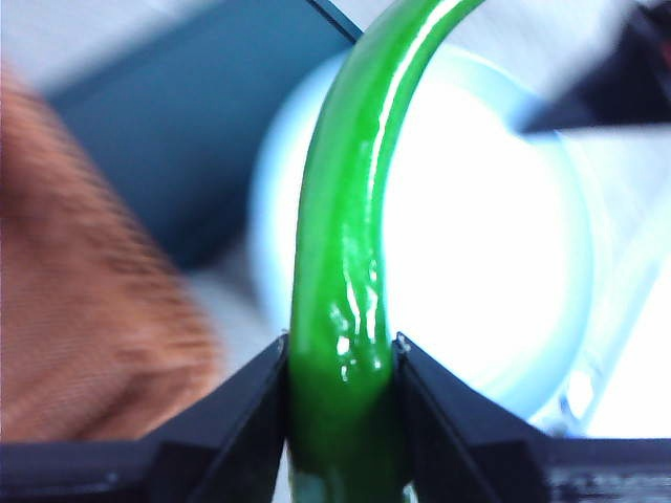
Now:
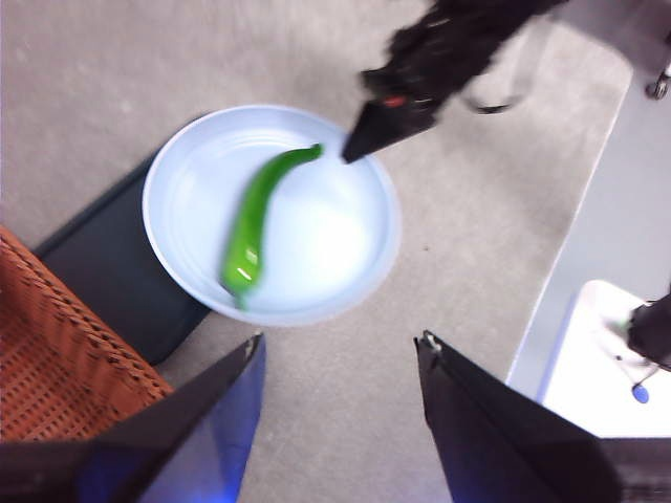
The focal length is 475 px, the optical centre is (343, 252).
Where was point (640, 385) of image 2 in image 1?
out of view
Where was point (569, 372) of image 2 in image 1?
[645, 359]
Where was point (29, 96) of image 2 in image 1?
out of view
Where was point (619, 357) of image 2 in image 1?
out of view
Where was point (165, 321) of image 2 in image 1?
[203, 222]
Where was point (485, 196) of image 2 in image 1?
[590, 137]
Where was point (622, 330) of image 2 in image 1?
out of view
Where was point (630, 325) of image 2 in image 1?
out of view
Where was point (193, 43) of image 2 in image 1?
out of view
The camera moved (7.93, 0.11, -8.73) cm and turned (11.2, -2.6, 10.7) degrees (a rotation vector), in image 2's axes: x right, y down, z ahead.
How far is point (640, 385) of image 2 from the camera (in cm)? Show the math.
In image 1: out of view, so can't triangulate
Estimated depth ≈ 46.5 cm
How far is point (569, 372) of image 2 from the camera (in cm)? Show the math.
In image 1: (645, 359)
Lens distortion: small
With the camera's turn undone = (645, 359) rotated by (-11.2, 2.6, -10.7) degrees = (719, 400)
Disparity in x = 719 − 569 = 150 px
Pixels from centre = 719 − 343 = 376 px
Depth = (focal length × move right − pixels from centre × move ahead) ÷ disparity = (475 × 7.93 − 376 × (-8.73)) ÷ 150 = (3766.75 − (-3282.48)) ÷ 150 = 7049.23 ÷ 150 = 47.0 cm
